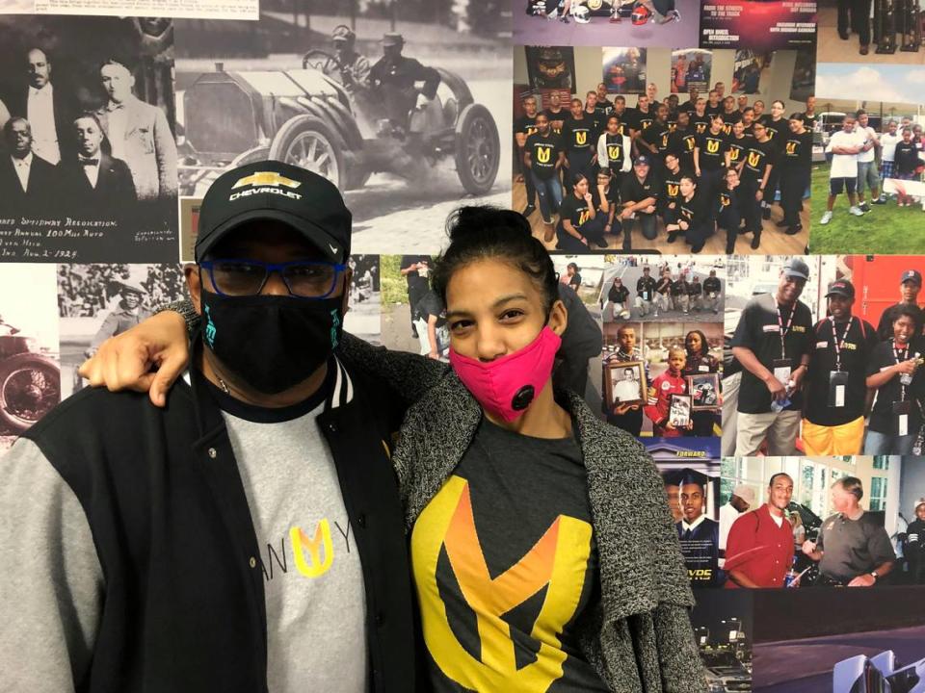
(1) quick q: the black baseball cap seen at (275, 205) under 1100 millimetres from the cam?
Solution: Yes.
(2) quick q: the black face mask seen at (271, 336) under 1000 millimetres from the cam?
Solution: Yes.
(3) quick q: the eyeglasses with blue frame under 1000 millimetres from the cam?
Solution: Yes.
(4) quick q: the spot at (602, 51) under 750 millimetres from the cam?
Solution: No.
